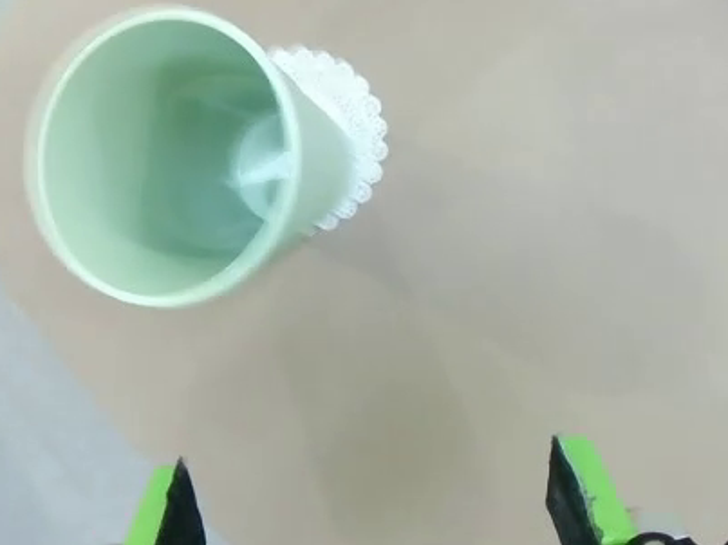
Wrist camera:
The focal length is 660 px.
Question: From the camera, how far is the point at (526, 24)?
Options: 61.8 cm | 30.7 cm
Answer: 30.7 cm

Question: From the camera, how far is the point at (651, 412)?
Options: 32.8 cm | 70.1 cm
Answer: 32.8 cm

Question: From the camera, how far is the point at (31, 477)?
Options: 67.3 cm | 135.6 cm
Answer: 135.6 cm

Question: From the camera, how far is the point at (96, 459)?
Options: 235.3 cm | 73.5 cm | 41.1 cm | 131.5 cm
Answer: 131.5 cm

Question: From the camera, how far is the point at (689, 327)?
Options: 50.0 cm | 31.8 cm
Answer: 31.8 cm

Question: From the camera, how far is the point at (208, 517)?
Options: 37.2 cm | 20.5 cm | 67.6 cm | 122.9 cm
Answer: 37.2 cm

